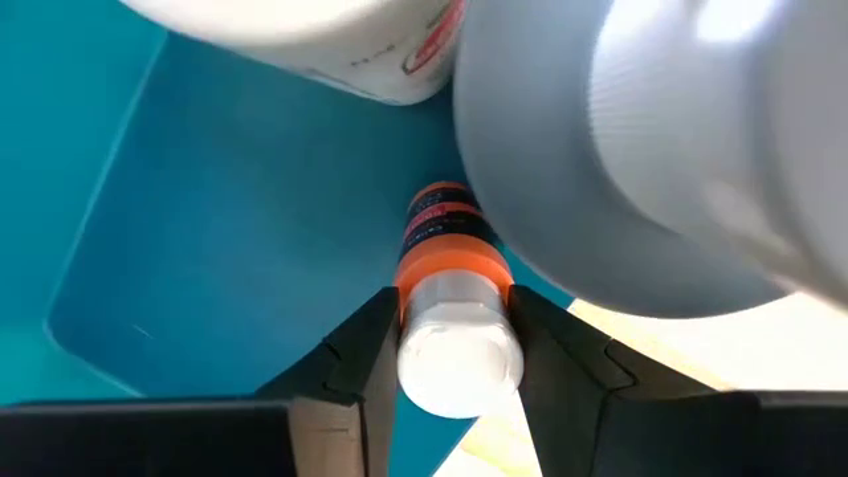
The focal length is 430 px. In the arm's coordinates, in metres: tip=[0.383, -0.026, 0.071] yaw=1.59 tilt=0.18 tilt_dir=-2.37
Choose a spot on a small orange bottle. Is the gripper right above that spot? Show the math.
Small orange bottle: pixel (444, 245)
Going straight down, the gripper lands at: (464, 308)
Offset right in the image ~ -0.006 m
Offset up in the image ~ 0.015 m
Image right, in the arm's axes = (cos(yaw), sin(yaw)) = (cos(1.59), sin(1.59)) = (-0.019, 1.000)
Image up, in the arm's axes = (-sin(yaw), cos(yaw)) = (-1.000, -0.019)
Move = offset right * image right + offset up * image up = -0.006 * (-0.019, 1.000) + 0.015 * (-1.000, -0.019) = (-0.015, -0.006) m
Goal = tip + move = (0.383, -0.026) + (-0.015, -0.006) = (0.368, -0.032) m
Length of the move = sqrt((-0.015)**2 + (-0.006)**2) = 0.016 m
Lined up (within 0.02 m)? 0.016 < 0.02, so yes
